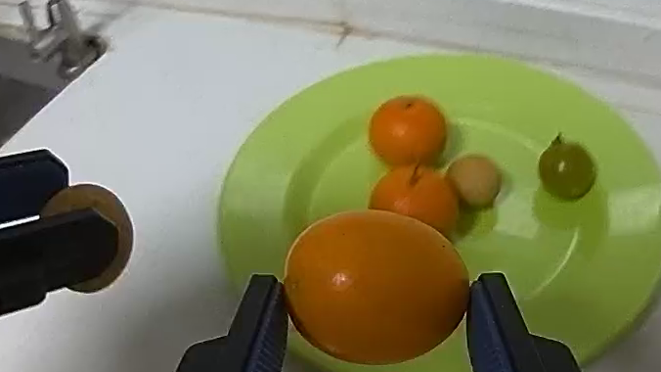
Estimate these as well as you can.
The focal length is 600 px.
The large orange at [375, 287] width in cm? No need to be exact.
My estimate is 4 centimetres.
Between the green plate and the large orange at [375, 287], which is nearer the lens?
The large orange, by the look of it.
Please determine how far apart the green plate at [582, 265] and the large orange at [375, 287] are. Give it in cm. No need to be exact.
About 18 centimetres.
